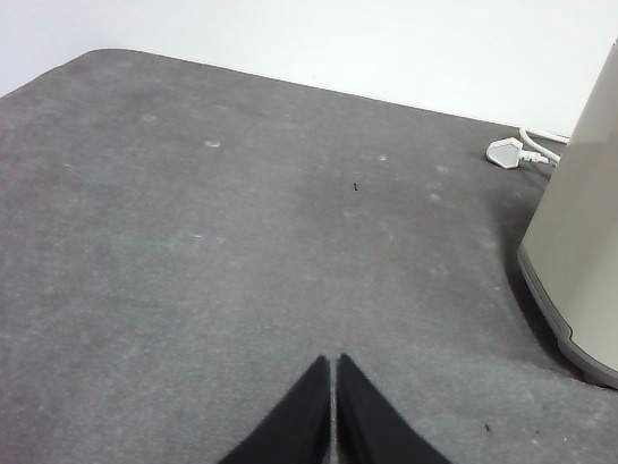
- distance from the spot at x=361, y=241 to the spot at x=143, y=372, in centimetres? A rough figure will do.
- 20 cm
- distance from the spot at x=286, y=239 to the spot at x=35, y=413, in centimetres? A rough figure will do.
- 20 cm
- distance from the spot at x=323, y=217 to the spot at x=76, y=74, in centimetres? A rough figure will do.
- 38 cm
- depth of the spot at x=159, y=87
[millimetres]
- The depth is 622 mm.
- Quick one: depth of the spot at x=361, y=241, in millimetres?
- Estimated at 406 mm.
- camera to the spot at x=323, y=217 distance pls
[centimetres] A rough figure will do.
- Depth: 43 cm.
